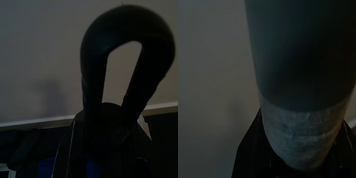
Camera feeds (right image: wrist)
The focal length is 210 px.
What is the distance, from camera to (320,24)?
47 millimetres

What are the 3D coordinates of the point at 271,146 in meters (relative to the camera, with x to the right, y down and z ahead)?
(0.002, 0.018, 0.067)

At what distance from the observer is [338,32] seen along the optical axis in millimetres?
47

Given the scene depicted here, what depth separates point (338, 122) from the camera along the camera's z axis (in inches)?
2.33

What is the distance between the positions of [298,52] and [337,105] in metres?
0.018

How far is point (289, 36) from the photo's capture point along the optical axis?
0.051 metres

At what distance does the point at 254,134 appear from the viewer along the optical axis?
71 millimetres

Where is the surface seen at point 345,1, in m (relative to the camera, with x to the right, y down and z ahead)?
(0.017, -0.019, 0.042)

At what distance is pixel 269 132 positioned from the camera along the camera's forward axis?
65 millimetres

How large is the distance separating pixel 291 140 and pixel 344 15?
0.036 m

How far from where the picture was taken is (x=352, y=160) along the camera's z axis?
0.198 ft

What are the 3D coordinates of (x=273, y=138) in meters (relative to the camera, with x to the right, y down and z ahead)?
(0.002, 0.015, 0.064)

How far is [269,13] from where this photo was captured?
5.1 cm

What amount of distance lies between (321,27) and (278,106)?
2.3 cm

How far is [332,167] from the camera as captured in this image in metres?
0.064

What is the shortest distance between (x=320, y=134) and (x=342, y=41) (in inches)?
1.02
